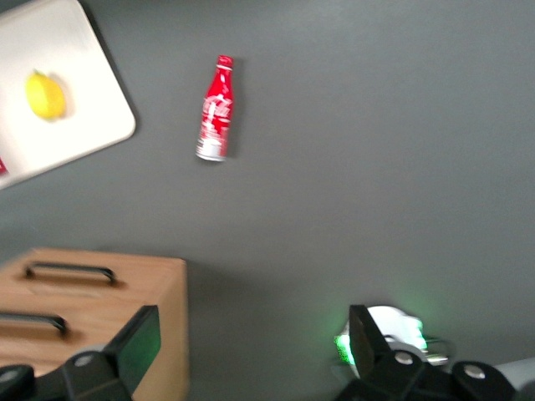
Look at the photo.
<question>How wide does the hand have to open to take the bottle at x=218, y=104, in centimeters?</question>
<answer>5.1 cm</answer>
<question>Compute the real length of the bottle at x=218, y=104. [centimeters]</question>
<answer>19.1 cm</answer>
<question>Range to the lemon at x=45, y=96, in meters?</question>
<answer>0.568 m</answer>
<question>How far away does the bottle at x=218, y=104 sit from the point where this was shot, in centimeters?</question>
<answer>58.0 cm</answer>
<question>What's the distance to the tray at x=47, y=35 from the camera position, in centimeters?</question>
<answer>58.4 cm</answer>
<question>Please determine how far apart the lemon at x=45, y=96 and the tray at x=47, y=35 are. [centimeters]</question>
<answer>11.8 cm</answer>
